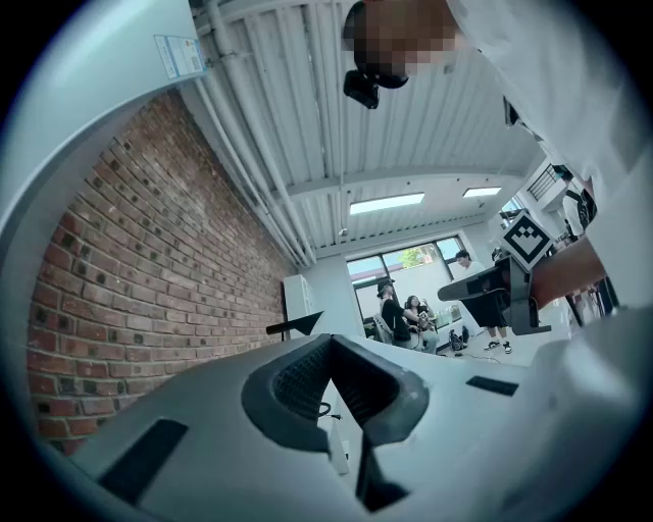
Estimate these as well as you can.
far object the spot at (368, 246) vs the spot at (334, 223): The spot at (368, 246).
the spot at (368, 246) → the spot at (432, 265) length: 1.82 meters.
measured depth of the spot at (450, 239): 3.87 meters.
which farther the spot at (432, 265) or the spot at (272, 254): The spot at (432, 265).
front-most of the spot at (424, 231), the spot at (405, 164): The spot at (405, 164).
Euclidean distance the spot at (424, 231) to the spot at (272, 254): 3.65 meters.
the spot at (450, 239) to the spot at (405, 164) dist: 3.26 meters.
